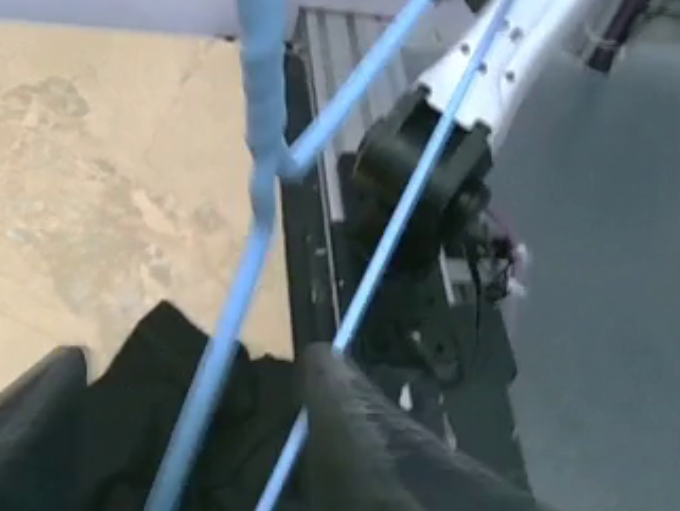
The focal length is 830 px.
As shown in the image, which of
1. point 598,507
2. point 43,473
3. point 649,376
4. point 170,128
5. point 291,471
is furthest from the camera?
point 170,128

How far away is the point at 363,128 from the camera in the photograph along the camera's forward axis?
746 mm

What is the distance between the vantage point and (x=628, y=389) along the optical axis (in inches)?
24.81

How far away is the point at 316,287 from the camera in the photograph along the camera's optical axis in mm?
622

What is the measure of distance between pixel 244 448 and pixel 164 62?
39.2 cm

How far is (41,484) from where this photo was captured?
4.33 inches

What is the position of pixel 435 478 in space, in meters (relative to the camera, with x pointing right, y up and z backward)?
(0.010, -0.023, -0.089)

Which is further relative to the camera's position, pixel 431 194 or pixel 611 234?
pixel 611 234

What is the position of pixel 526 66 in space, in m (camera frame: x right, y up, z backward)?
(0.118, 0.121, -0.541)

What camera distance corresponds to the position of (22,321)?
0.555 m

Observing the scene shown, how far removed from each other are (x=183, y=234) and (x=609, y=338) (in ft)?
1.099

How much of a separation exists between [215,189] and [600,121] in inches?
15.20

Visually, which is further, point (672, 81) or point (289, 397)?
point (672, 81)

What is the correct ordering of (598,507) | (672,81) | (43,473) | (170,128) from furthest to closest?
(672,81)
(170,128)
(598,507)
(43,473)

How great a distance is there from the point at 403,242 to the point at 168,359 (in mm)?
183

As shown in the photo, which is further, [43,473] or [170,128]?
[170,128]

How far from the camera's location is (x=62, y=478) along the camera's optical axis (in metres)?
0.123

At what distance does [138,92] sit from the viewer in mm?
715

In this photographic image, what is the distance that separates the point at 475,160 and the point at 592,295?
0.206 metres

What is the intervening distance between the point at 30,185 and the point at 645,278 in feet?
1.644

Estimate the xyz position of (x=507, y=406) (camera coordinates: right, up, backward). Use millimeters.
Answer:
(115, -105, -599)

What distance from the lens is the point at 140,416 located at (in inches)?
19.10

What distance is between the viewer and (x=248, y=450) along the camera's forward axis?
1.683ft
